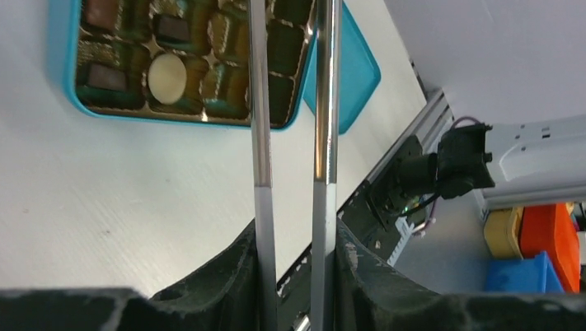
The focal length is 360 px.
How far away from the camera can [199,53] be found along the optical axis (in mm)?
289

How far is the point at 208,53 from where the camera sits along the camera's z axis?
0.295 meters

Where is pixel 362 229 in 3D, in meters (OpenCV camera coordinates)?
(0.095, 0.088, 0.486)

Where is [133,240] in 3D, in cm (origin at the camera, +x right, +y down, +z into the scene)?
(-12.7, 6.0, 28.3)

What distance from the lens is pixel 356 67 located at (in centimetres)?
54.6

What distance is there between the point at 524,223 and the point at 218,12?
0.800m

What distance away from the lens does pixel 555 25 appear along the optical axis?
0.610 m

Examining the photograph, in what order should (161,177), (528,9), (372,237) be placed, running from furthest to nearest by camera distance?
1. (528,9)
2. (372,237)
3. (161,177)

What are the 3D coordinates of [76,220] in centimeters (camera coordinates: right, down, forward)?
(-15.7, 4.0, 25.9)

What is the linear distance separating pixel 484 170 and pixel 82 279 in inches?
17.58

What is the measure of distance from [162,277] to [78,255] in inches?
2.57

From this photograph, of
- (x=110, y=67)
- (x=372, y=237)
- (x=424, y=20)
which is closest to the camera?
(x=110, y=67)

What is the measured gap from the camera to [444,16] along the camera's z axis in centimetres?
70.4

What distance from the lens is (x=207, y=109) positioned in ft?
0.975

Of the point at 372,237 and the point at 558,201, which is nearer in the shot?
the point at 372,237

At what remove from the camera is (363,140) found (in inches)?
20.93

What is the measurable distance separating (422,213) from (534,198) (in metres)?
0.353

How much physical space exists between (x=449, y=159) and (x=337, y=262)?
42.8 cm

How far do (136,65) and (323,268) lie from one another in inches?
8.72

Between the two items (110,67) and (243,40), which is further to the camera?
(243,40)

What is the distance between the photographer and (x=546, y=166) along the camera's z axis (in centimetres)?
41.9

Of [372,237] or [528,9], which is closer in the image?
[372,237]

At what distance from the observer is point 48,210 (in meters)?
0.248
